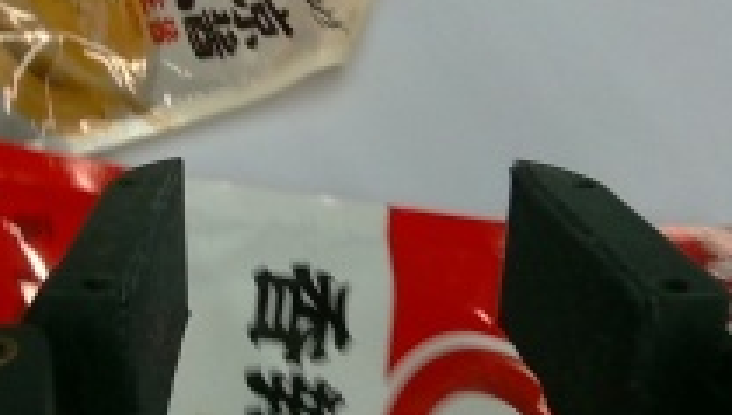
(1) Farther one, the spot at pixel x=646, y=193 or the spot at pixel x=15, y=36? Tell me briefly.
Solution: The spot at pixel x=646, y=193 sits farther back.
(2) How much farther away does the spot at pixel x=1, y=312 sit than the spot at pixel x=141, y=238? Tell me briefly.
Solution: The spot at pixel x=1, y=312 is farther by 8.3 cm.
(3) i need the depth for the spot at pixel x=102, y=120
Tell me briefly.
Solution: It's about 19.8 cm away.
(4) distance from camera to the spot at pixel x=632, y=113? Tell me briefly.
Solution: Maybe 25.8 cm.
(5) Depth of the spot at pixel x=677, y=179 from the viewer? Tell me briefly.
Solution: Around 25.2 cm.
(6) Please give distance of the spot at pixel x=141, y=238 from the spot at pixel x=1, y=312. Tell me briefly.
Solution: Looks like 10.3 cm.
